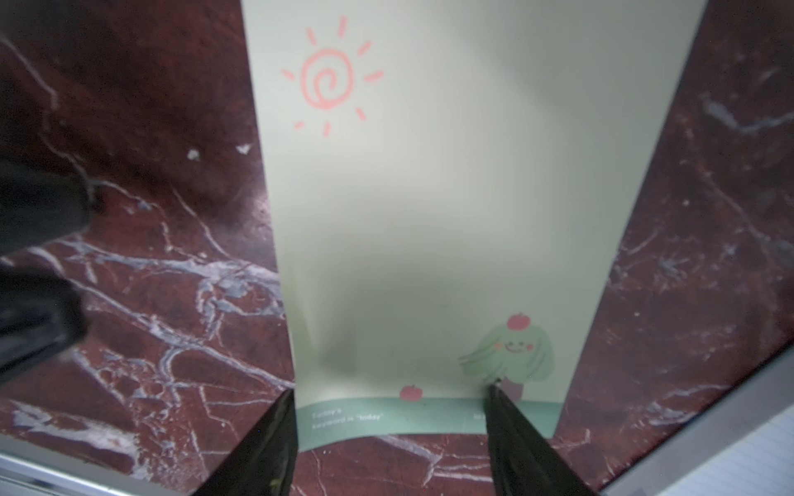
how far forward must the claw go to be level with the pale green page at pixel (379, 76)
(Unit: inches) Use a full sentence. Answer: Along the gripper's pointing direction, the pale green page at pixel (379, 76) lies ahead of the fingertips by 0.3in.
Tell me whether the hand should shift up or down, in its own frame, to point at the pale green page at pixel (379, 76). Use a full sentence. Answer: In gripper coordinates, the vertical direction toward the pale green page at pixel (379, 76) is up.
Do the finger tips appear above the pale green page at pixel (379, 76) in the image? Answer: No.
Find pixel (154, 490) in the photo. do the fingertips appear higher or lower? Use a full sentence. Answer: In the photo, the fingertips appear higher than pixel (154, 490).
